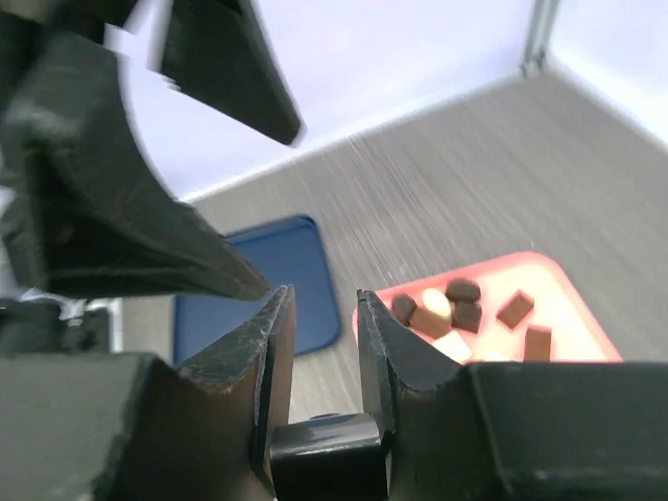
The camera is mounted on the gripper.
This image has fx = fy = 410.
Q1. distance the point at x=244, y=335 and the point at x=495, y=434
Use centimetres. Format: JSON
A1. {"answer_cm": 7.3}

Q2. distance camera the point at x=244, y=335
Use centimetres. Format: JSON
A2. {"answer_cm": 9.7}

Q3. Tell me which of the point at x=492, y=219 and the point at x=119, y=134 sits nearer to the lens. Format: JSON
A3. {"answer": "point at x=119, y=134"}

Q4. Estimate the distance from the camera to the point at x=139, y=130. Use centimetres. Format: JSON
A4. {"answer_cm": 55.9}

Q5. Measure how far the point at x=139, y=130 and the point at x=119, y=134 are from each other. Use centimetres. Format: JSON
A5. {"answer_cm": 54.1}

